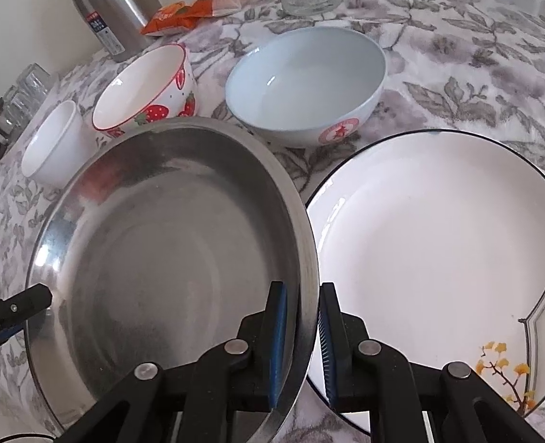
Given 10 cm, is the spot at (425, 314) nearer the camera than that?
No.

Given 10 cm, is the spot at (78, 247) nearer the camera than that?
No.

Given 10 cm, is the spot at (452, 98) nearer the camera than that?
No.

Given 7 cm, is the spot at (534, 101) nearer the camera than that?
No.

Given 10 cm, is the spot at (231, 76) nearer the camera than that?
No.

Given 10 cm, is the spot at (161, 184) nearer the camera than that?
No.

How far from the camera would you say the spot at (203, 96) is?
28.3 cm.

